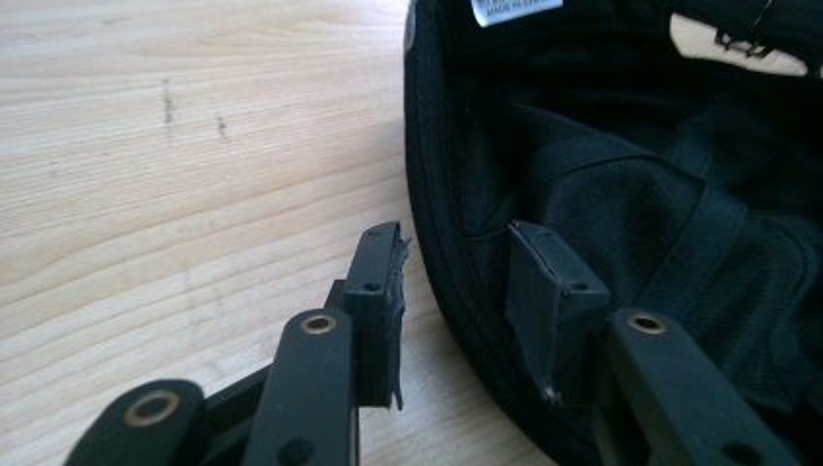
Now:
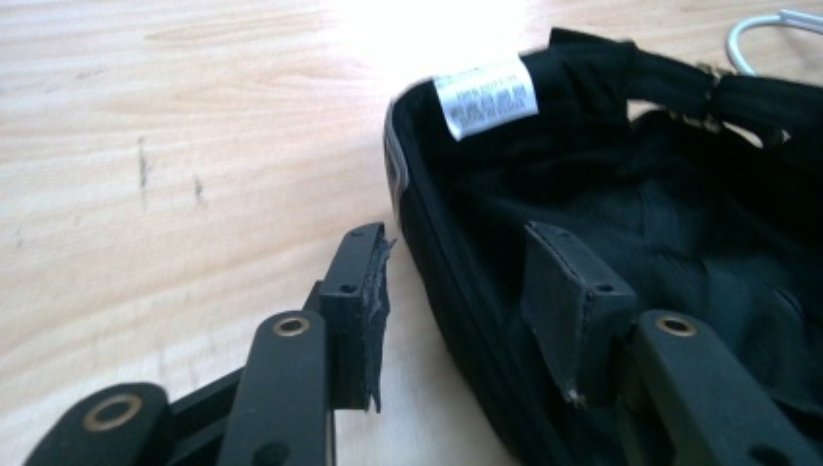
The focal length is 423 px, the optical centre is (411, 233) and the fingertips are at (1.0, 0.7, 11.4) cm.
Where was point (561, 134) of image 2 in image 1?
[600, 50]
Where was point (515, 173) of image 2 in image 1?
[553, 94]
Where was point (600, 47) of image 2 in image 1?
out of view
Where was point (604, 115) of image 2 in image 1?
[642, 24]
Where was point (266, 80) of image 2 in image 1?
[287, 26]
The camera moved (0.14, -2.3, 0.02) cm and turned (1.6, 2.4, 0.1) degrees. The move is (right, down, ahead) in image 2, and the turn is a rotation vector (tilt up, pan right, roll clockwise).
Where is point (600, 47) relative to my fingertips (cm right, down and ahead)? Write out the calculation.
Match in image 1: out of view, so can't triangulate
Depth by eye: about 13.8 cm
Right of the camera = (x - centre x) * depth / focal length = (600 - 411) * 13.8 / 423 = 6.2 cm
Down from the camera = (y - centre y) * depth / focal length = (47 - 233) * 13.8 / 423 = -6.1 cm
Offset = (right, down, depth) - fingertips = (6.2, -6.1, 13.8) - (1.0, 0.7, 11.4) = (5.2, -6.8, 2.4) cm
Between the fingers? no
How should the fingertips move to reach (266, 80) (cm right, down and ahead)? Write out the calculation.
Match in image 1: (287, 26)
Lens distortion: small
Corrected for the turn = (287, 26) rotated by (-1.6, -2.4, -0.1) degrees = (269, 38)
Disparity in y = 38 - 80 = -42 px
Pixels from centre = 38 - 233 = -195 px
Depth = (focal length * move down - pixels from centre * move ahead) / disparity = (423 * (-2.3) - (-195) * 0.02) / (-42) = (-972.9 - (-3.9)) / (-42) = -969 / (-42) = 23.1 cm
Right of the camera = (x - centre x) * depth / focal length = (266 - 411) * 23.1 / 423 = -7.9 cm
Down from the camera = (y - centre y) * depth / focal length = (80 - 233) * 23.1 / 423 = -8.4 cm
Offset = (right, down, depth) - fingertips = (-7.9, -8.4, 23.1) - (1.0, 0.7, 11.4) = (-8.9, -9.1, 11.7) cm
Between the fingers? no
